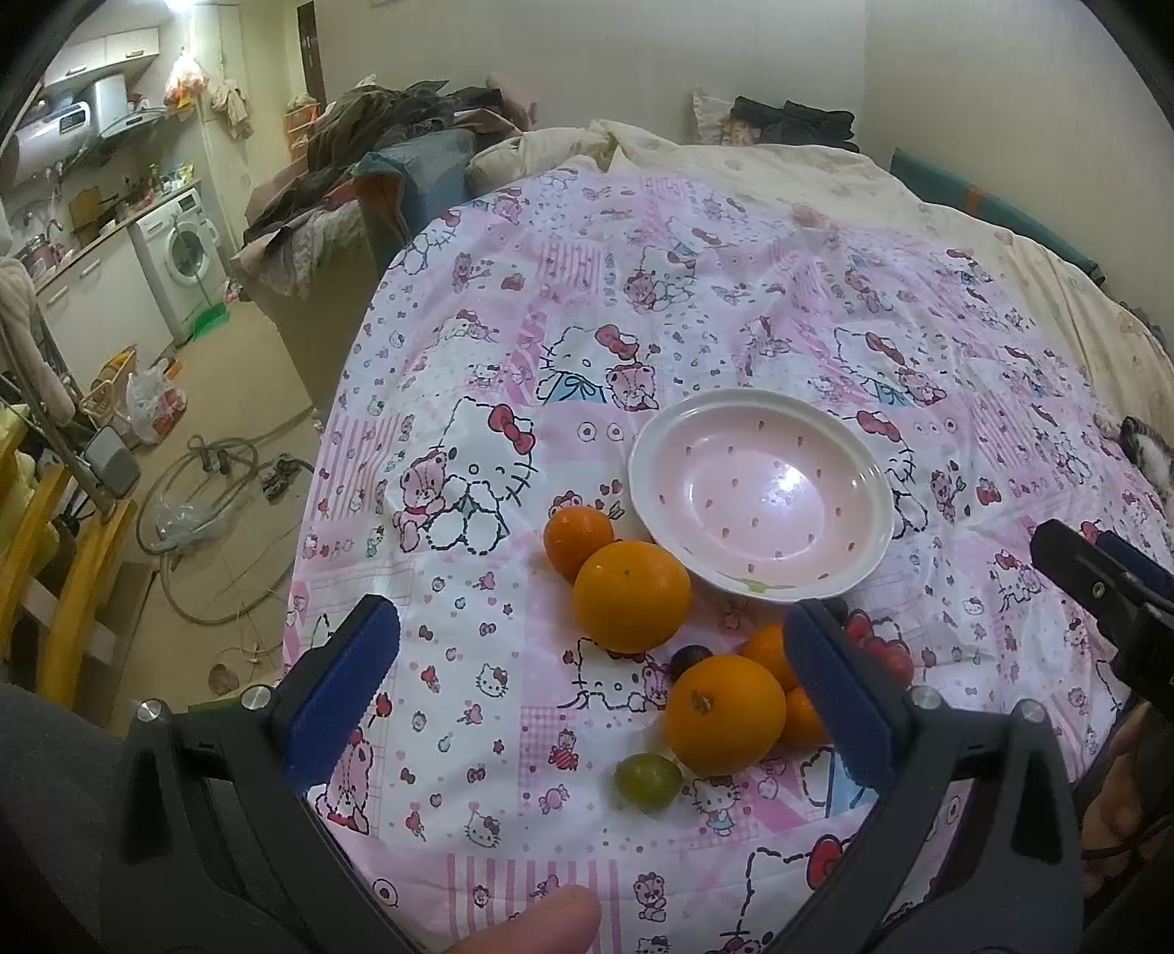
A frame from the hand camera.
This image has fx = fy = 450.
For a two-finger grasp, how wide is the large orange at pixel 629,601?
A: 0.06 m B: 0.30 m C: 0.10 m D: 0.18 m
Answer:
A
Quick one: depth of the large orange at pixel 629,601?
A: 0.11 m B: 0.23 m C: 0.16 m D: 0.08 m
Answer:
B
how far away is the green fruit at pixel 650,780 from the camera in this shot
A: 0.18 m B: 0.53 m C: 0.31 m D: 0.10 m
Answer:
A
